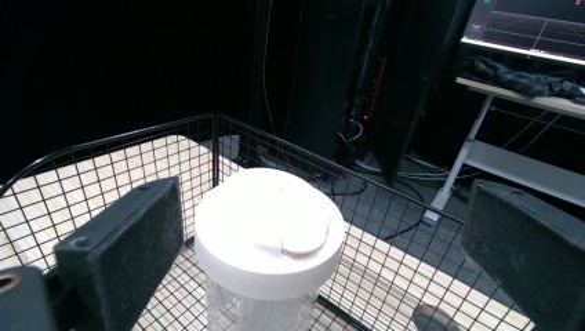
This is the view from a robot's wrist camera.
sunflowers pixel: Sunflowers not found
the white lid located at 269,231 camera range (cm): 15
